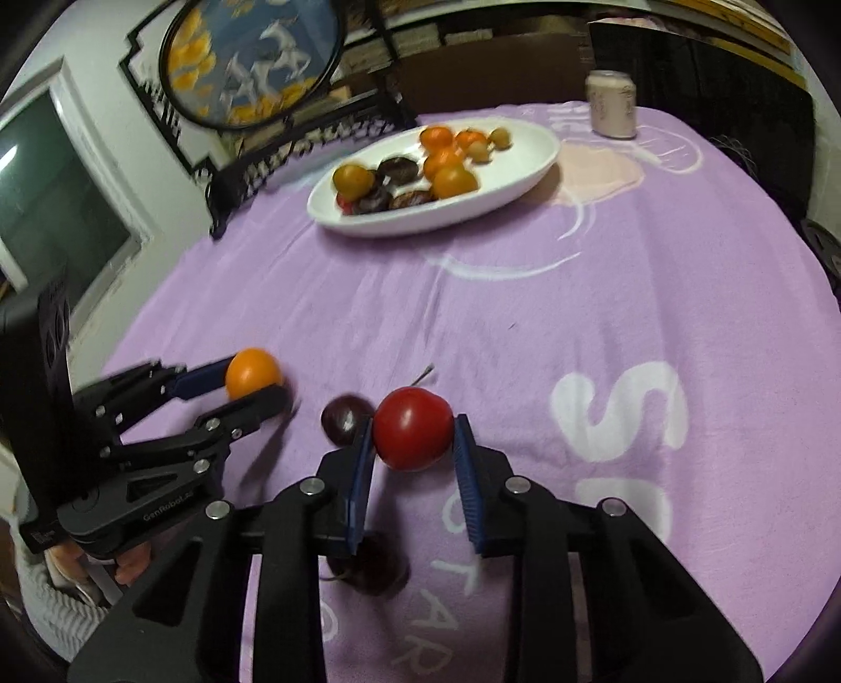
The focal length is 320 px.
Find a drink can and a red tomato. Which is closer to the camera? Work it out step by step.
Drink can: at (614, 114), depth ~ 26.4 cm
Red tomato: at (413, 421), depth ~ 11.1 cm
Comparison: 11.1 < 26.4
Closer: red tomato
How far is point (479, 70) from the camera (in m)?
0.769
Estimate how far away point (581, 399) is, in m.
0.134
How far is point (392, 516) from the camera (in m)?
0.128
